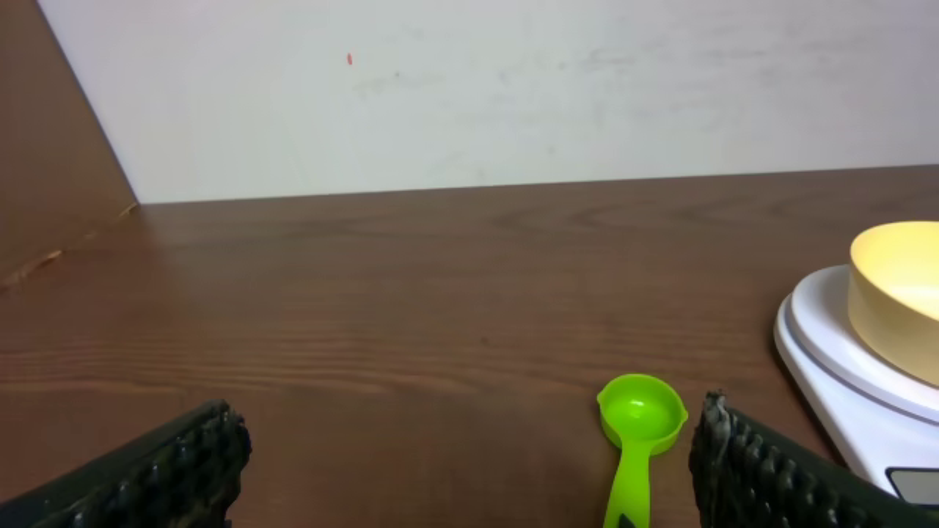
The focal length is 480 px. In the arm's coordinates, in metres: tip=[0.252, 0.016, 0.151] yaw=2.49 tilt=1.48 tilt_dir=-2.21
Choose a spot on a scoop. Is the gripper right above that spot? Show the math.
Scoop: at (643, 415)
Going straight down, the gripper lands: below the picture
Offset right in the picture ≈ 0.087 m
Offset up in the picture ≈ 0.128 m
Picture right, in the arm's axes = (cos(yaw), sin(yaw)) = (cos(2.49), sin(2.49)) = (-0.795, 0.606)
Picture up, in the arm's axes = (-sin(yaw), cos(yaw)) = (-0.606, -0.795)
Move = offset right · picture right + offset up · picture up = 0.087 · (-0.795, 0.606) + 0.128 · (-0.606, -0.795) = (-0.147, -0.049) m
Goal = tip + move = (0.252, 0.016) + (-0.147, -0.049) = (0.105, -0.033) m
Distance to move = √((-0.147)² + (-0.049)²) = 0.155 m
Lined up (within 0.02 m)? 0.155 ≥ 0.02, so no
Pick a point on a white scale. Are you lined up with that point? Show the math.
White scale: at (875, 405)
Going straight down, the gripper lands: below the picture
Offset right in the picture ≈ 0.207 m
Offset up in the picture ≈ 0.116 m
Picture right, in the arm's axes = (cos(yaw), sin(yaw)) = (cos(2.49), sin(2.49)) = (-0.795, 0.606)
Picture up, in the arm's axes = (-sin(yaw), cos(yaw)) = (-0.606, -0.795)
Move = offset right · picture right + offset up · picture up = 0.207 · (-0.795, 0.606) + 0.116 · (-0.606, -0.795) = (-0.235, 0.033) m
Goal = tip + move = (0.252, 0.016) + (-0.235, 0.033) = (0.017, 0.049) m
Distance to move = √((-0.235)² + 0.033²) = 0.237 m
Lined up (within 0.02 m)? 0.237 ≥ 0.02, so no
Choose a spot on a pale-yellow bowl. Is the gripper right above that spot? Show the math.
Pale-yellow bowl: at (895, 250)
Going straight down, the gripper lands: below the picture
Offset right in the picture ≈ 0.258 m
Offset up in the picture ≈ 0.194 m
Picture right, in the arm's axes = (cos(yaw), sin(yaw)) = (cos(2.49), sin(2.49)) = (-0.795, 0.606)
Picture up, in the arm's axes = (-sin(yaw), cos(yaw)) = (-0.606, -0.795)
Move = offset right · picture right + offset up · picture up = 0.258 · (-0.795, 0.606) + 0.194 · (-0.606, -0.795) = (-0.323, 0.002) m
Goal = tip + move = (0.252, 0.016) + (-0.323, 0.002) = (-0.071, 0.018) m
Distance to move = √((-0.323)² + 0.002²) = 0.323 m
Lined up (within 0.02 m)? 0.323 ≥ 0.02, so no
